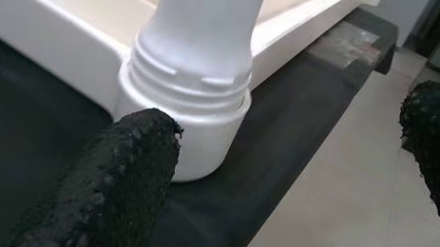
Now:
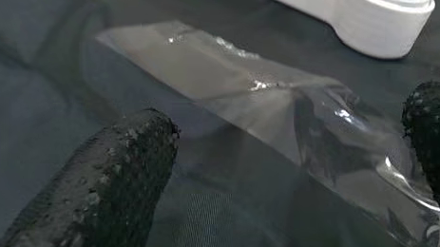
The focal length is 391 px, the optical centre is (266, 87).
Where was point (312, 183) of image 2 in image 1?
out of view
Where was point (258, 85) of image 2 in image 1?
out of view
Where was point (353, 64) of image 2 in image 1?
hidden
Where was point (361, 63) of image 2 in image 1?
hidden
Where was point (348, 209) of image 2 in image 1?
out of view
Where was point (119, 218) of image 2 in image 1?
on the gripper
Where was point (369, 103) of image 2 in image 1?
out of view
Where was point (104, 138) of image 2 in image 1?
on the gripper
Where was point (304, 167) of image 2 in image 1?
out of view
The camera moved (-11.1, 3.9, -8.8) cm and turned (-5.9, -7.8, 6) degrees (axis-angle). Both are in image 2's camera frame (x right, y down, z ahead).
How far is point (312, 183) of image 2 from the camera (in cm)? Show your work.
Same point in image 1: out of view, so can't triangulate
Estimated depth ≈ 18.1 cm
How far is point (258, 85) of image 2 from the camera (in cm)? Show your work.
Same point in image 1: out of view, so can't triangulate
Estimated depth ≈ 23.1 cm
